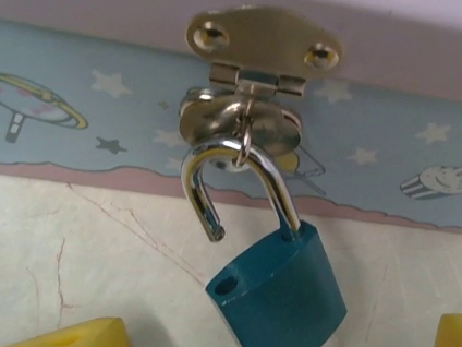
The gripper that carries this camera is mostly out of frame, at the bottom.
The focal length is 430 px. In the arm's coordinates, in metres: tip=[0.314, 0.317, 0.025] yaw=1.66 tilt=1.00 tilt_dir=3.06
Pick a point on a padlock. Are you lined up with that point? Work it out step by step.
Padlock: at (278, 298)
Spot straight below the gripper: (281, 338)
Error right in the picture ≈ -0.005 m
Error up in the picture ≈ 0.004 m
Picture right, in the arm's axes = (cos(yaw), sin(yaw)) = (cos(1.66), sin(1.66)) = (-0.089, 0.996)
Picture up, in the arm's axes = (-sin(yaw), cos(yaw)) = (-0.996, -0.089)
Move = error right · picture right + error up · picture up = -0.005 · (-0.089, 0.996) + 0.004 · (-0.996, -0.089) = (-0.004, -0.005) m
Goal = tip + move = (0.314, 0.317) + (-0.004, -0.005) = (0.310, 0.312) m
Distance to move = √((-0.004)² + (-0.005)²) = 0.006 m
Lined up (within 0.02 m)? 0.006 < 0.02, so yes
